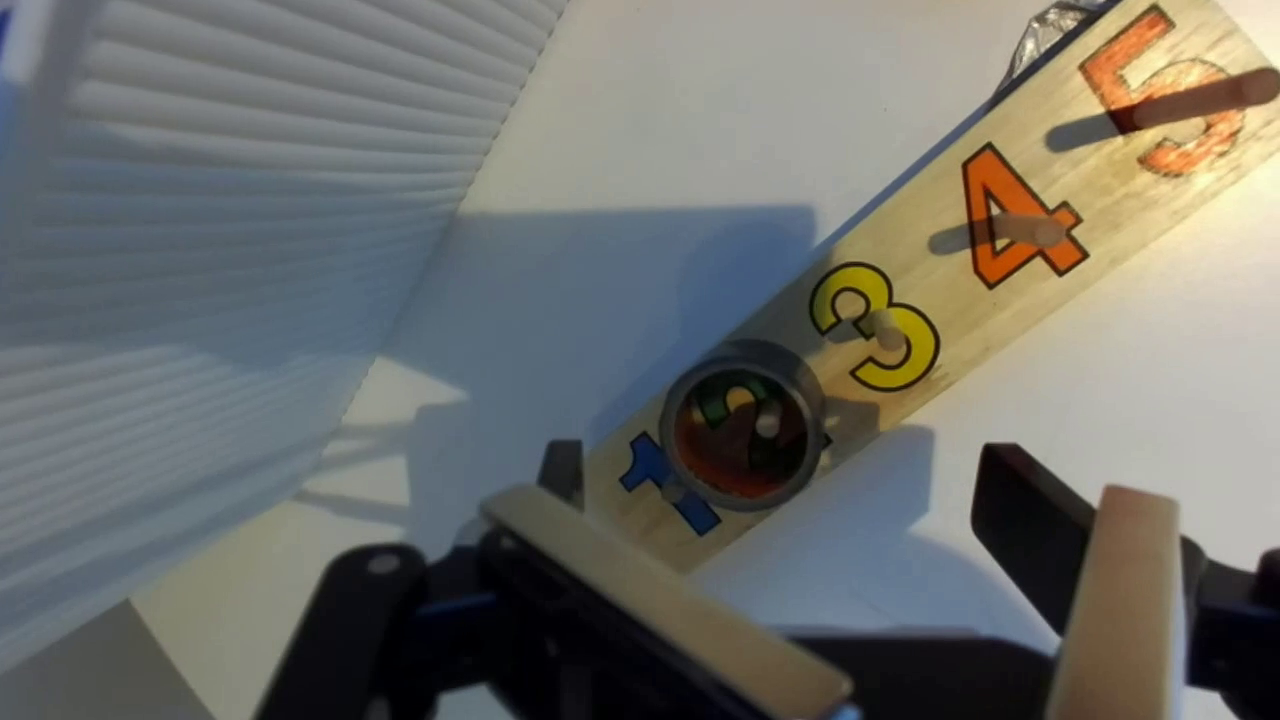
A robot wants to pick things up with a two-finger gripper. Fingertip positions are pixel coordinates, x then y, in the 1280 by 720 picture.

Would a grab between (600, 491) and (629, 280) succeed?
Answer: No

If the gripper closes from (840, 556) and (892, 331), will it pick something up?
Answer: No

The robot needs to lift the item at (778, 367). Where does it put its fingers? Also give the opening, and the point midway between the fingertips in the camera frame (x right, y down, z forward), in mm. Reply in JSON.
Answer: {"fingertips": [[646, 369], [849, 473]], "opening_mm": 69, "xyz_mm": [32, 18, 227]}

